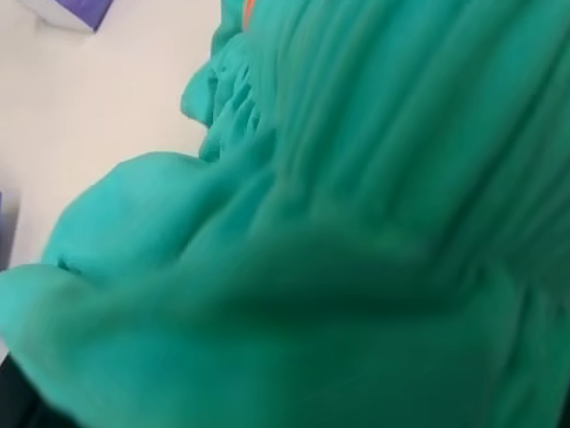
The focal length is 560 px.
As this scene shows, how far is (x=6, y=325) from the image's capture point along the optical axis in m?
0.069

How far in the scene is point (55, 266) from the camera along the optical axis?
75 millimetres

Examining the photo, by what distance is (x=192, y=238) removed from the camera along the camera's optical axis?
66 mm

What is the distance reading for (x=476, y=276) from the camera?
0.063 m

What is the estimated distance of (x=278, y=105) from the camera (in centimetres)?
6.5

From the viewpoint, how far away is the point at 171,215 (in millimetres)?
68

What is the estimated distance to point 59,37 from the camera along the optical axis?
52.4 centimetres

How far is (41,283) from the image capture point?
69mm

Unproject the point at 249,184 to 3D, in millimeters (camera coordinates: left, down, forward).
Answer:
(4, -4, 68)

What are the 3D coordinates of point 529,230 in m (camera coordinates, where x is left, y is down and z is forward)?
(-0.028, 0.002, 0.063)

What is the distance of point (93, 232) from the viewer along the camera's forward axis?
0.247 feet

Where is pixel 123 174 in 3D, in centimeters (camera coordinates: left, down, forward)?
(2.5, -0.6, 8.5)
